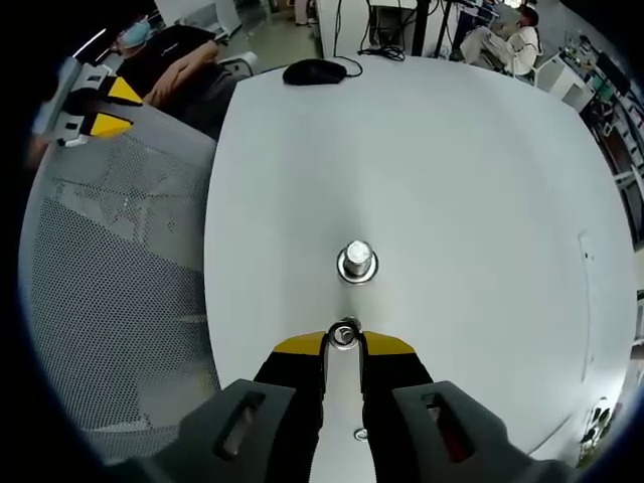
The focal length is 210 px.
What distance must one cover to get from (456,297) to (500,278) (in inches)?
2.60

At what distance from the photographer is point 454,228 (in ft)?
0.676

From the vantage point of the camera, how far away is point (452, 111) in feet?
0.841

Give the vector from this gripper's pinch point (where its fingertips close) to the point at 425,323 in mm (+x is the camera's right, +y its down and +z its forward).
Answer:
(75, 25, 56)

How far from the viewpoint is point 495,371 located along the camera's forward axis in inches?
6.15

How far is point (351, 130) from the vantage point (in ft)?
0.830

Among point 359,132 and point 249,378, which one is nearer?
point 249,378

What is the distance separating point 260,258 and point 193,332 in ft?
0.472

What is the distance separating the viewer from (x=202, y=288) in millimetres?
240

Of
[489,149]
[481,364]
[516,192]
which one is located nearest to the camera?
[481,364]

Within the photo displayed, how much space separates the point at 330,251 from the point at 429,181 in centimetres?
13.9

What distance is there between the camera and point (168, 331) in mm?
194

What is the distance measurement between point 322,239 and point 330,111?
195 mm

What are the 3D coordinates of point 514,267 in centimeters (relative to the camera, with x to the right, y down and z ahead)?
(21.4, 3.1, 18.7)

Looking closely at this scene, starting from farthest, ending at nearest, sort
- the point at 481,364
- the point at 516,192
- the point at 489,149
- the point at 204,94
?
the point at 204,94
the point at 489,149
the point at 516,192
the point at 481,364

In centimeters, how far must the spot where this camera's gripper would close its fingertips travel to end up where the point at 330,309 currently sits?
7.0

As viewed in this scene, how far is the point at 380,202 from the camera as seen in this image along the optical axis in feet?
0.725

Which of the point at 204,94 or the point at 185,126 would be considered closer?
the point at 185,126

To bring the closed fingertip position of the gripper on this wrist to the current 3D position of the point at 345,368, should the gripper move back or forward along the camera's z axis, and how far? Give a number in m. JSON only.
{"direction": "forward", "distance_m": 0.050}

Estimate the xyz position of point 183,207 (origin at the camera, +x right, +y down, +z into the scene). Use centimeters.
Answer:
(-21.6, -4.7, 24.3)

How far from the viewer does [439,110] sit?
0.257 metres

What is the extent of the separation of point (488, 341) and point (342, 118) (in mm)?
334

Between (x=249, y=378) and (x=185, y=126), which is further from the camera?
(x=185, y=126)

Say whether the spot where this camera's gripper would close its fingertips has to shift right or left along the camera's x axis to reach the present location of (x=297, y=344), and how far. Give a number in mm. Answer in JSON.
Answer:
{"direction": "left", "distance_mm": 29}

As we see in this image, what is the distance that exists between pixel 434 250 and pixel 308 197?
0.477 feet

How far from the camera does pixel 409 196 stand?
0.220m

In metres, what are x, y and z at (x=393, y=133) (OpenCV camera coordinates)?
(0.076, -0.141, 0.247)
